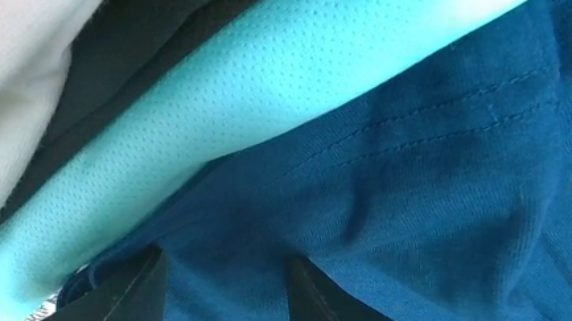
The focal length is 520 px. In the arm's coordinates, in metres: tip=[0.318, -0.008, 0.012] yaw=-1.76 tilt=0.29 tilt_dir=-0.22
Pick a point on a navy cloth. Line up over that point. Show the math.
Navy cloth: pixel (478, 197)
Going straight down, the gripper lands at: (221, 261)
Gap right in the image ≈ 0.063 m
Gap up in the image ≈ 0.029 m
Image right, in the arm's axes = (cos(yaw), sin(yaw)) = (cos(-1.76), sin(-1.76)) = (-0.188, -0.982)
Image up, in the arm's axes = (-sin(yaw), cos(yaw)) = (0.982, -0.188)
Move = gap right × image right + gap up × image up = 0.063 × (-0.188, -0.982) + 0.029 × (0.982, -0.188) = (0.017, -0.067) m
New position = tip + move = (0.318, -0.008) + (0.017, -0.067) = (0.335, -0.075) m
Distance to move = √(0.017² + (-0.067)²) = 0.069 m
Lined up already (within 0.02 m)? 0.069 ≥ 0.02, so no
